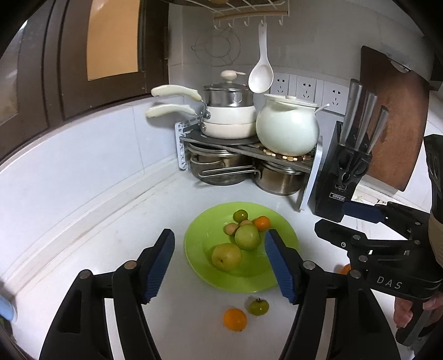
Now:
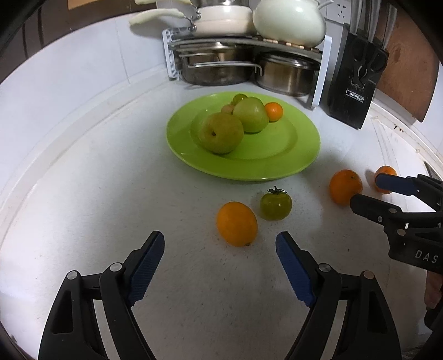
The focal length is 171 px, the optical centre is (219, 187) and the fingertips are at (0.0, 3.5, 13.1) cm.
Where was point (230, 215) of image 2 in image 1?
[229, 315]
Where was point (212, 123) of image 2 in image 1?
[221, 254]
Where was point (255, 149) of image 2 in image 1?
[249, 265]
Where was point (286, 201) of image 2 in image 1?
[265, 306]
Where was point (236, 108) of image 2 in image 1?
[237, 234]
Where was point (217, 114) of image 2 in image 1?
[225, 245]
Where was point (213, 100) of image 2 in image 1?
[219, 212]
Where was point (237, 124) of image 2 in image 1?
[238, 253]
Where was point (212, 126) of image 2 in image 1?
[221, 256]
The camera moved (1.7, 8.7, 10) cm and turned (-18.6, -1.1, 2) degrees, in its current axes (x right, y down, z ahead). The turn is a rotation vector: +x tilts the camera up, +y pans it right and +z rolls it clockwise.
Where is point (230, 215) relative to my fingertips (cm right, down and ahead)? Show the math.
Match in image 1: (229, 315)
Lens distortion: too large to triangulate
Depth ≈ 12.9 cm
Right of the camera = (x - centre x) × depth / focal length = (230 - 219) × 12.9 / 171 = 0.8 cm
Down from the camera = (y - centre y) × depth / focal length = (215 - 187) × 12.9 / 171 = 2.1 cm
From the fingertips = (right, down, depth) - fingertips = (0.8, 2.1, 12.9) - (0.0, 3.5, 13.1) = (0.8, -1.4, -0.2) cm
Would closing now pinch that exact spot? maybe
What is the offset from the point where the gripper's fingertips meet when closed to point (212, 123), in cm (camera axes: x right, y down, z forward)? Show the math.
Match in image 1: (221, 254)
Lens distortion: too large to triangulate
Depth ≈ 17.3 cm
Right of the camera ≈ -0.8 cm
Down from the camera ≈ -6.9 cm
From the fingertips = (right, down, depth) - fingertips = (-0.8, -6.9, 17.3) - (0.0, 3.5, 13.1) = (-0.8, -10.4, 4.2) cm
Would closing now pinch that exact spot? no
